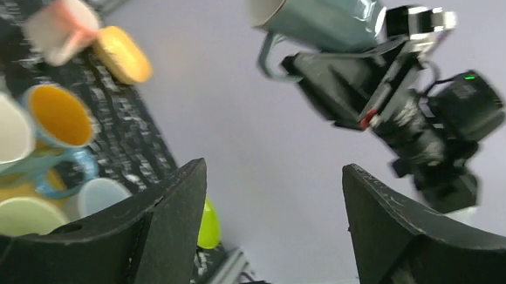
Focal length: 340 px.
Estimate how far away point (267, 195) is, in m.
0.856
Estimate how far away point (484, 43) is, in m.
0.742
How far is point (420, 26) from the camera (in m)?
0.350
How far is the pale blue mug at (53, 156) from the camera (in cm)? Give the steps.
Real span ≈ 13.5 cm
Opposite edges: (42, 195), (71, 93)
Apparent span = √((71 − 42)² + (195 − 93)²) = 106 px
Depth = focal length × real span / apparent span = 340 × 13.5 / 106 = 43.3 cm
